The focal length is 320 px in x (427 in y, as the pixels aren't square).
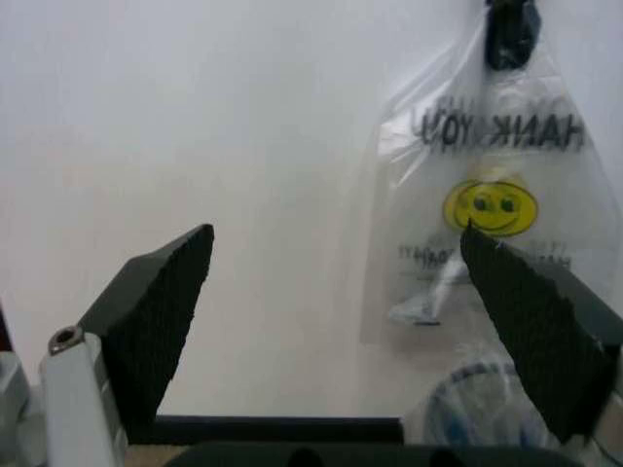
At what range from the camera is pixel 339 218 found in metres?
0.496

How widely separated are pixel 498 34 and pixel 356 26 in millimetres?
184

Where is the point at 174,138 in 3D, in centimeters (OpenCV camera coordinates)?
(-19.8, -10.5, 46.6)

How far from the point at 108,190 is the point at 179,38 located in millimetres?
205

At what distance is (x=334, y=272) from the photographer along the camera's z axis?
51.8 centimetres

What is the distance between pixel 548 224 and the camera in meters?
0.439

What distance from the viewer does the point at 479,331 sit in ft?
1.569

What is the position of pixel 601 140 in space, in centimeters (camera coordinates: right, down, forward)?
(43.2, -10.4, 46.9)

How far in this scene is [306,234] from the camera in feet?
1.649

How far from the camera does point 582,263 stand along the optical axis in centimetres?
44.1

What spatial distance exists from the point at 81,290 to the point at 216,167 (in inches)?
11.22

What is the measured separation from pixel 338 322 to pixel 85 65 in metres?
0.475

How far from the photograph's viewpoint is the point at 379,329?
1.578 feet

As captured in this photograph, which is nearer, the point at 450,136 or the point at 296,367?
the point at 450,136

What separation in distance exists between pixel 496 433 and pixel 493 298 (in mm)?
317

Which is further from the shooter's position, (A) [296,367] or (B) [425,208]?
(A) [296,367]

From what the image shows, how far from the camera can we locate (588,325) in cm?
7.4

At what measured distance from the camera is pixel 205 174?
47.9 centimetres

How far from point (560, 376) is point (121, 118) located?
0.530 m

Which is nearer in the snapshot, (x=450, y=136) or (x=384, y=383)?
(x=450, y=136)

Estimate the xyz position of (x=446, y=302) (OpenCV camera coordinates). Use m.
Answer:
(0.205, 0.076, 0.474)
